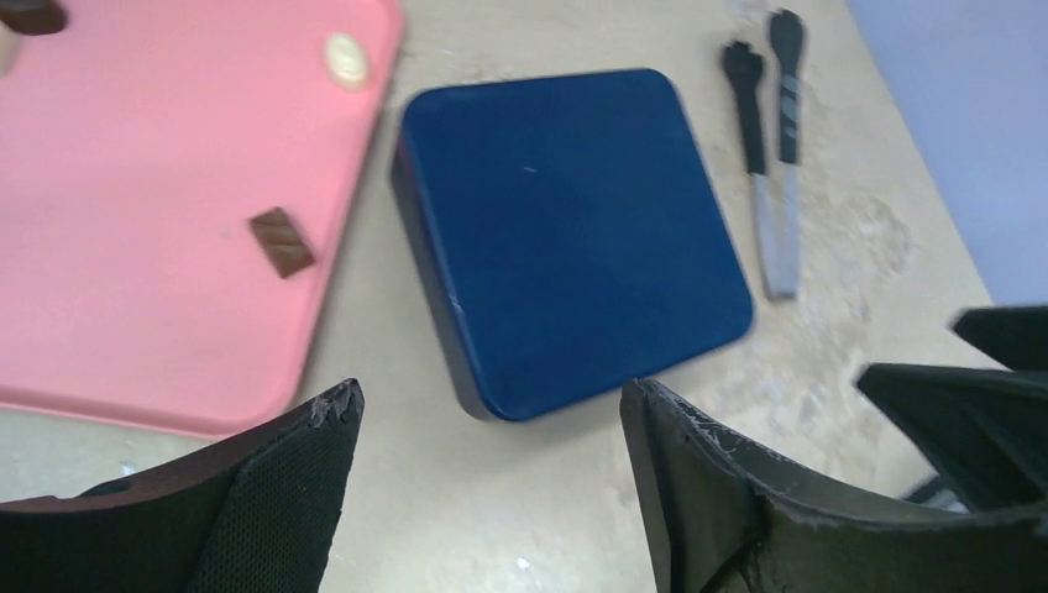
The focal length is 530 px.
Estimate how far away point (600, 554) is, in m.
0.33
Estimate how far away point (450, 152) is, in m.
0.28
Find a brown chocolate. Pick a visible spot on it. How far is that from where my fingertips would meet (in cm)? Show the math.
Where the fingertips would meet: pixel (504, 391), depth ≈ 14.8 cm
Brown chocolate: pixel (289, 253), depth ≈ 29.0 cm
Ahead = object depth - fingertip depth = 29.0 - 14.8 = 14.2 cm
Right of the fingertips ≈ -12.5 cm
Down from the fingertips ≈ -5.1 cm
Distance = sqrt(ahead^2 + right^2 + down^2) = sqrt(14.2^2 + (-12.5)^2 + (-5.1)^2) = 19.6 cm
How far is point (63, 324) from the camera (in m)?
0.26
